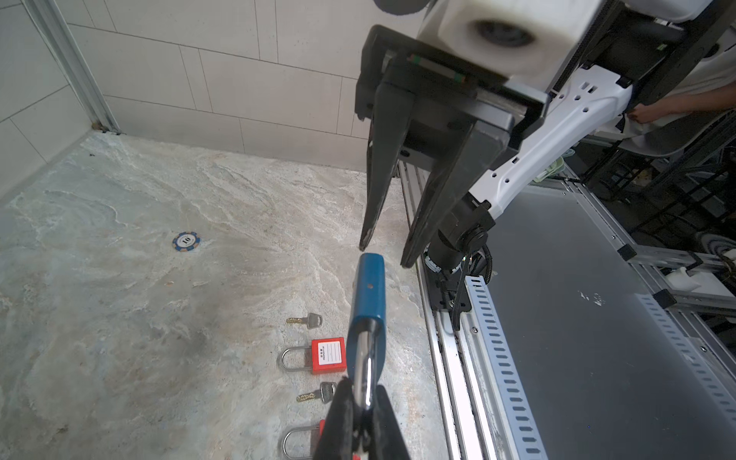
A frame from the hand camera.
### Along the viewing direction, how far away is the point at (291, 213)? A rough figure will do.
520 mm

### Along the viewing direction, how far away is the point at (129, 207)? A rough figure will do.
464 mm

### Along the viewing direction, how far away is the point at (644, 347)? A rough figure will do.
458 mm

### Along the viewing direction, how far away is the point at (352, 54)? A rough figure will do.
530 mm

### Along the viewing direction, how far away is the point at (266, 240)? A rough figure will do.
469 mm

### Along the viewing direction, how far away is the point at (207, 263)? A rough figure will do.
423 mm

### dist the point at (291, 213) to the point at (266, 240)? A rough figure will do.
79 mm

